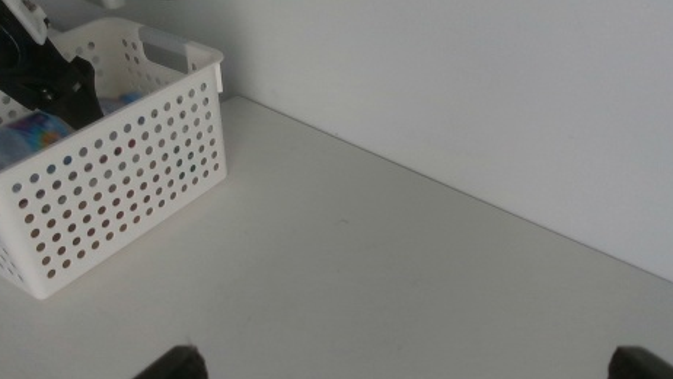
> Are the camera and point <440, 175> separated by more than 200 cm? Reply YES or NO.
NO
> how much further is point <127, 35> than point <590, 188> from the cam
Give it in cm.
Roughly 14.3 cm
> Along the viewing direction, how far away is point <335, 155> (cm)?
Roughly 77.9 cm
